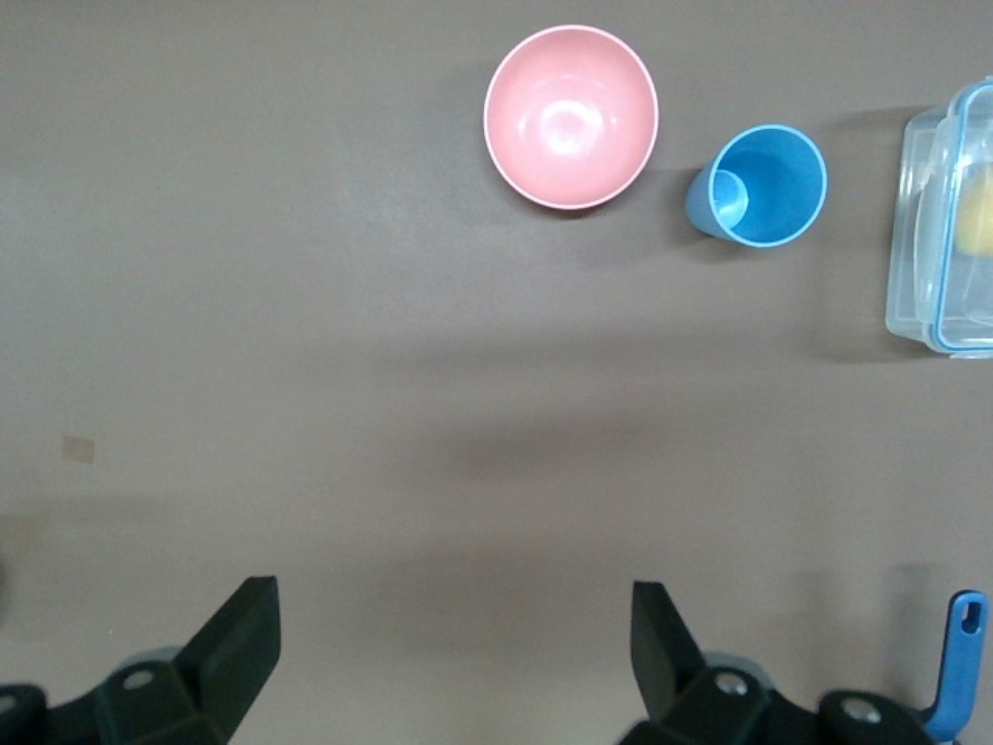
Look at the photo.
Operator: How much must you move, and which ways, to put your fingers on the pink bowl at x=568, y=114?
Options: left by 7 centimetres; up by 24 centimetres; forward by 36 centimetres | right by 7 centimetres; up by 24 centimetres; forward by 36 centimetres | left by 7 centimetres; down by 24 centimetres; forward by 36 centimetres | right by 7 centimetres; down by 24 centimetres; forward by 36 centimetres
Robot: right by 7 centimetres; up by 24 centimetres; forward by 36 centimetres
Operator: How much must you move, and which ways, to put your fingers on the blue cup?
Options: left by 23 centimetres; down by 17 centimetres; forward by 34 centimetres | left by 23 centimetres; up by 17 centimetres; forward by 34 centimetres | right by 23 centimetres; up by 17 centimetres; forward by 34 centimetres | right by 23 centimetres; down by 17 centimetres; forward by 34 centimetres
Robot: right by 23 centimetres; up by 17 centimetres; forward by 34 centimetres
